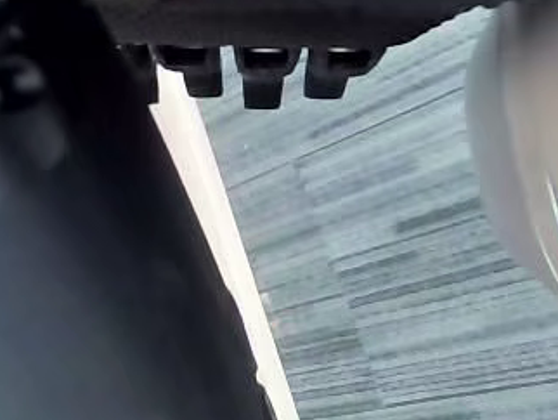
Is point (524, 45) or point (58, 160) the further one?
point (524, 45)

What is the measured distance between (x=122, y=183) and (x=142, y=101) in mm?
12

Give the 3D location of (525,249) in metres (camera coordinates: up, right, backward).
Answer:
(-0.008, 0.051, -0.114)

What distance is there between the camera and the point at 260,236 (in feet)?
2.382

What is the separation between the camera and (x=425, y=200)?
0.620 m

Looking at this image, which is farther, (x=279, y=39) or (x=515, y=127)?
(x=515, y=127)

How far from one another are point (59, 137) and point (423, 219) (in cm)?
60.7

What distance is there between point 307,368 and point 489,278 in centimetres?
26.0

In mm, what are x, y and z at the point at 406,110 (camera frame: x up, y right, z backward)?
(118, 149, -616)

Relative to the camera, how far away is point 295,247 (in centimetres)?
70.3

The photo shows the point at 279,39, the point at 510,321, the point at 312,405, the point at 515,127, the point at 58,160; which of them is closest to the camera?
the point at 58,160

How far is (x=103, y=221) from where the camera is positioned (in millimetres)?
52

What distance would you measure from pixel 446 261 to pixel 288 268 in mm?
201

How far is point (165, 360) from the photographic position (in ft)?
0.197

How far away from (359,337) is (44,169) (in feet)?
2.170

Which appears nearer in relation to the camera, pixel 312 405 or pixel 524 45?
pixel 524 45

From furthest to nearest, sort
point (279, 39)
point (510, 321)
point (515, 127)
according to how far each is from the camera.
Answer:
point (510, 321)
point (515, 127)
point (279, 39)

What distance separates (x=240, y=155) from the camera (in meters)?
0.727

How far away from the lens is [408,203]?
0.630 meters

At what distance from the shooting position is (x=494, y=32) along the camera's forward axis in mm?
103

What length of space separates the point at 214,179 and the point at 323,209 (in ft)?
0.543

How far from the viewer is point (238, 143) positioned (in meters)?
0.726

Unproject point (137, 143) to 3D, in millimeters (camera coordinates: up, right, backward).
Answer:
(7, -15, -55)
